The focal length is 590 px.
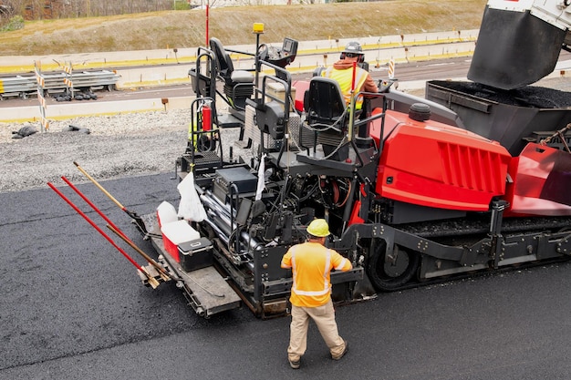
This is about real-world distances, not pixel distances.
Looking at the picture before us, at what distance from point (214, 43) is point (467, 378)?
4934 mm

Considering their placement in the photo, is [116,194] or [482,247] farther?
[116,194]

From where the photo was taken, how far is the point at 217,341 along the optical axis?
18.1 ft

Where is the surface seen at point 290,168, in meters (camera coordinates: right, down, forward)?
(0.05, -0.22, 5.87)

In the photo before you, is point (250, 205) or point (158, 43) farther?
point (158, 43)

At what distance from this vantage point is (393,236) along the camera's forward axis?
6195 millimetres

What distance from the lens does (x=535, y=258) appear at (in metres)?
7.02

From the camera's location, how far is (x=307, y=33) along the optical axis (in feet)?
112

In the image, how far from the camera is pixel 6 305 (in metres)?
6.12

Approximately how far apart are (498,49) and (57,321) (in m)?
6.07

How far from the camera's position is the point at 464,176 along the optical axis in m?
6.43

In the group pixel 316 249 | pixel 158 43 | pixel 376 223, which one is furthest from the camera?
pixel 158 43

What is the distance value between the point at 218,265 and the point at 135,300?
3.40 ft

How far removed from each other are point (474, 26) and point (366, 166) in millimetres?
36380

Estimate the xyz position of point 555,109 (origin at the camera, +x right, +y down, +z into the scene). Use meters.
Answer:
(3.15, -0.93, 6.89)

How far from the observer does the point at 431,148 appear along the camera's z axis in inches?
244

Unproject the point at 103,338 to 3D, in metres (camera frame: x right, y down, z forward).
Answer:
(-1.70, 1.39, 5.52)

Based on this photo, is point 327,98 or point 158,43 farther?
point 158,43

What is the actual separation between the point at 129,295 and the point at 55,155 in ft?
19.9

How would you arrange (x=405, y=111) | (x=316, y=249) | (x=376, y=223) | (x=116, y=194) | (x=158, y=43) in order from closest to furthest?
1. (x=316, y=249)
2. (x=376, y=223)
3. (x=405, y=111)
4. (x=116, y=194)
5. (x=158, y=43)

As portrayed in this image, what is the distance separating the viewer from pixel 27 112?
14.6 meters

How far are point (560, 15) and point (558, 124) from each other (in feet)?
4.09

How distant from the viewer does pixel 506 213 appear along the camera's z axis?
6.96 m
